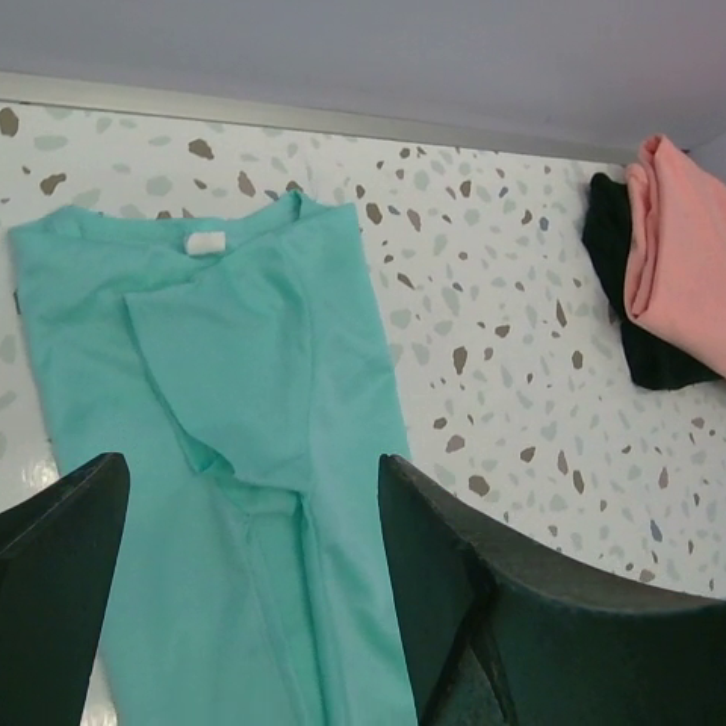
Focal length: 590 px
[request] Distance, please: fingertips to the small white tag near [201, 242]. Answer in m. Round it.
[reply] 0.29 m
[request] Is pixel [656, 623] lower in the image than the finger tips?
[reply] yes
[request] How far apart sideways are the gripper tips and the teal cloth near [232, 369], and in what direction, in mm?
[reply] 25 mm left
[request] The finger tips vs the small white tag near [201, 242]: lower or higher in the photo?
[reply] lower
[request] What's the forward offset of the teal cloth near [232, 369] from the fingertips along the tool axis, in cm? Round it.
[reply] 18 cm
